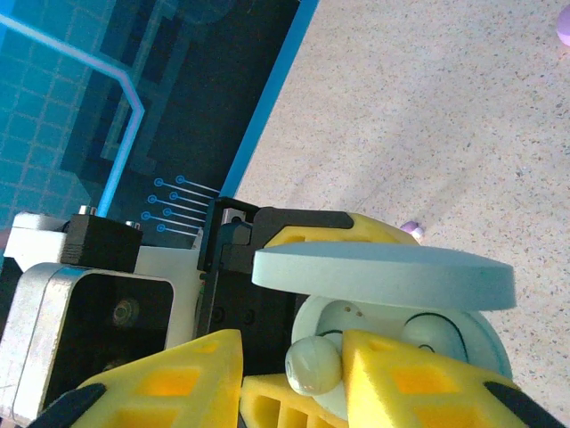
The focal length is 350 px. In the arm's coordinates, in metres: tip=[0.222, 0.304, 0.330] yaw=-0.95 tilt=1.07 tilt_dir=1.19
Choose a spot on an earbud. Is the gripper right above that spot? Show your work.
Earbud: at (313, 369)
Where the gripper would land: (295, 347)
Error right in the image ≈ 0.006 m
Error up in the image ≈ -0.005 m
Image right, in the arm's axes = (cos(yaw), sin(yaw)) = (cos(-0.95), sin(-0.95)) = (0.582, -0.813)
Image up, in the arm's axes = (-sin(yaw), cos(yaw)) = (0.813, 0.582)
Move = error right · image right + error up · image up = 0.006 · (0.582, -0.813) + (-0.005) · (0.813, 0.582) = (-0.001, -0.008) m
Target = tip + move = (0.222, 0.304) + (-0.001, -0.008) = (0.221, 0.296) m
Distance to move = √((-0.001)² + (-0.008)²) = 0.008 m
Lined up (within 0.02 m)? 0.008 < 0.02, so yes
